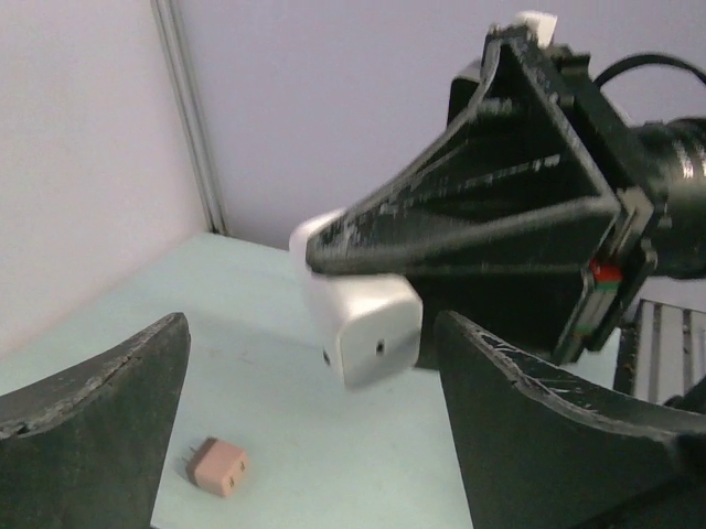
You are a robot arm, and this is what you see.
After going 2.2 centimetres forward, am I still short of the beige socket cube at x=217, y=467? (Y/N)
Y

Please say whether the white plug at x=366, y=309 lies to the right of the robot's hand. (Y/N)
Y

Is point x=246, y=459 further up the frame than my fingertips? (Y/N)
N

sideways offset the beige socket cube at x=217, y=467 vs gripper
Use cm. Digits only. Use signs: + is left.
9.2

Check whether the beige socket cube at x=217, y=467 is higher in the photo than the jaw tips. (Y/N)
N

